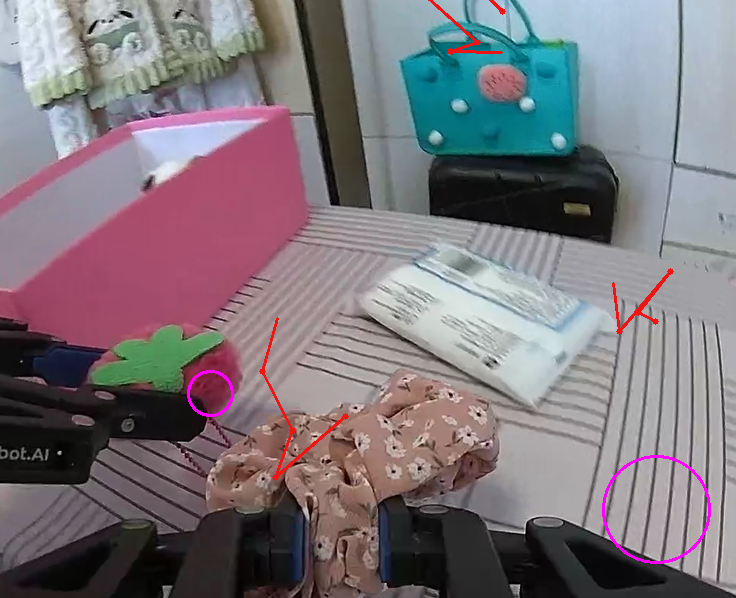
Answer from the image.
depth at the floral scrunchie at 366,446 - 13.5 cm
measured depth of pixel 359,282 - 36.8 cm
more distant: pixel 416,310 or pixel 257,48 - Pixel 257,48
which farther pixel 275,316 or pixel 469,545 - Pixel 275,316
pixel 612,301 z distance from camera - 32.0 cm
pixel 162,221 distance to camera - 28.9 cm
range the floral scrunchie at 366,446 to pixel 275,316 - 21.8 cm
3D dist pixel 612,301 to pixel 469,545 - 27.9 cm
